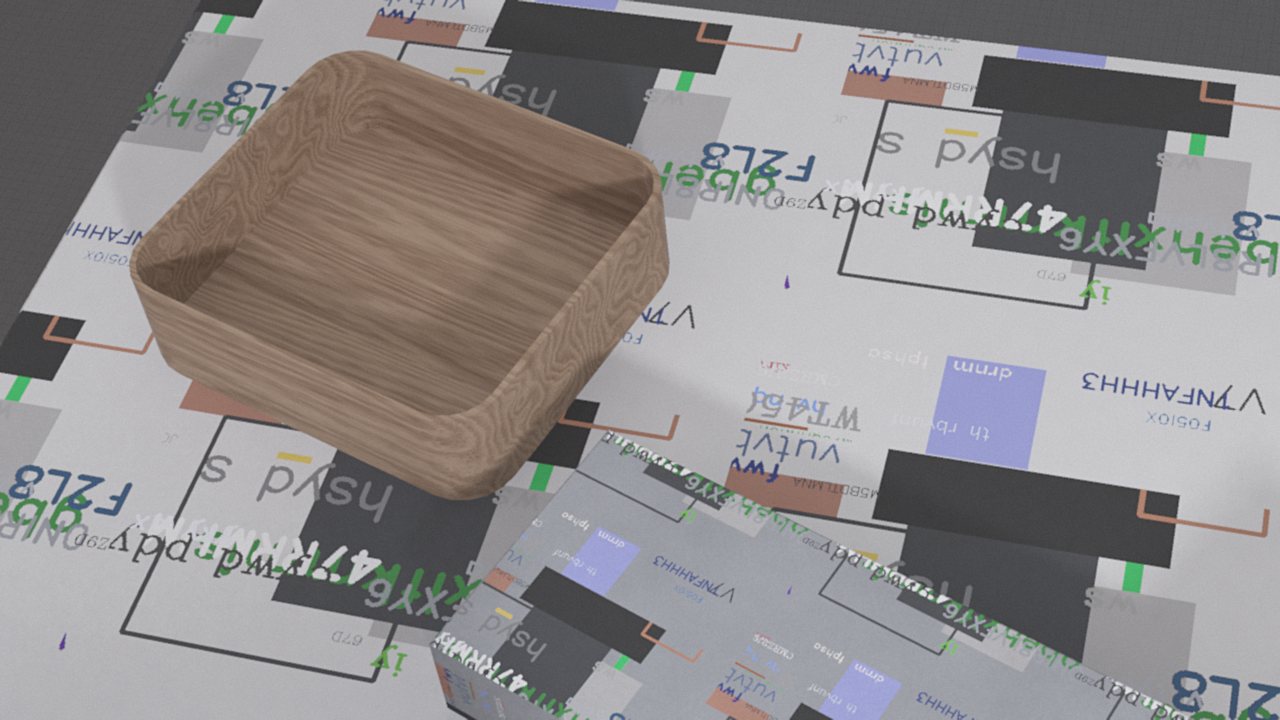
The z-distance from the camera to the point at column 653, row 542 is 57 cm.
The estimated depth of the point at column 349, row 212 from the camera is 70 cm.
Measured from the camera, the point at column 527, row 151 is 68 cm away.
Between the point at column 897, row 154 and the point at column 197, row 671, the one that comes first in depth is the point at column 197, row 671.
The photo places the tray at column 406, row 270 at a depth of 68 cm.
The photo places the point at column 839, row 633 at a depth of 55 cm.
Measured in 3D, the distance from the point at column 897, row 154 to the tray at column 406, row 270 is 16 cm.
